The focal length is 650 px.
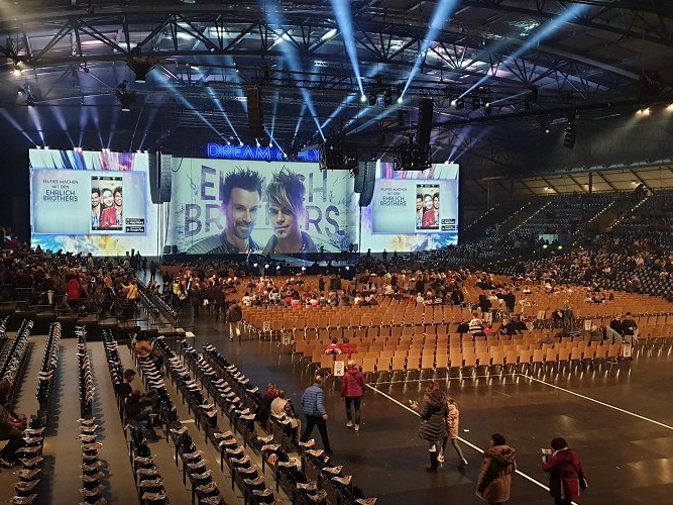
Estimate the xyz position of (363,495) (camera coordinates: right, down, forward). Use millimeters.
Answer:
(311, 2767, 7440)

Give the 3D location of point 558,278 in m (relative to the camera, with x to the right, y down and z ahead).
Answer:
(11.02, 1.28, 32.32)

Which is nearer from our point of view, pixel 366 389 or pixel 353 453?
pixel 353 453

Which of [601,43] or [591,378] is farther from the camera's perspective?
[601,43]

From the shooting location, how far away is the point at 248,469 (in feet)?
23.6

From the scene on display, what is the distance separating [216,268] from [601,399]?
21334 mm

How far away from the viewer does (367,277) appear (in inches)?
1173

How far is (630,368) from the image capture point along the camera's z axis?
613 inches

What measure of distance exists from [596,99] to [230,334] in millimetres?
23106

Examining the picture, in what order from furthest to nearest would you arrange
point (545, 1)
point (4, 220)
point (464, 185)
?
point (464, 185)
point (4, 220)
point (545, 1)

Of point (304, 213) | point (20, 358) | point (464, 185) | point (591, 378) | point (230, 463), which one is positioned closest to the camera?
point (230, 463)

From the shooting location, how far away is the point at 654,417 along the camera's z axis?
450 inches

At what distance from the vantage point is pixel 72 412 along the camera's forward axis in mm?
10288

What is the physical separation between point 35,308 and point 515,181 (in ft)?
132

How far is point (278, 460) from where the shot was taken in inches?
301

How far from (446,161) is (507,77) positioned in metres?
15.7

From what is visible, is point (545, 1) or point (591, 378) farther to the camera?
point (545, 1)

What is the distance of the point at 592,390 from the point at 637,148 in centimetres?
2881

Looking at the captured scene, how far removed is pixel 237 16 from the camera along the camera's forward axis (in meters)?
21.6

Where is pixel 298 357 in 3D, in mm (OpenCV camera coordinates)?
(-943, 2571, 16068)

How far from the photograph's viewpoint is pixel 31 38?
73.5ft

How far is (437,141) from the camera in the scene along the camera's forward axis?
46.6 metres

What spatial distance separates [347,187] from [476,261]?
9.29 metres
